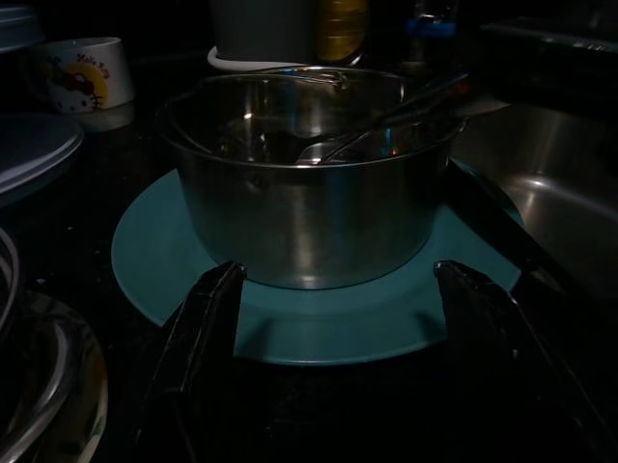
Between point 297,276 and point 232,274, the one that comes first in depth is point 232,274.
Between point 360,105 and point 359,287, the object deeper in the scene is point 360,105.
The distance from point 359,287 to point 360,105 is 12.0 cm.
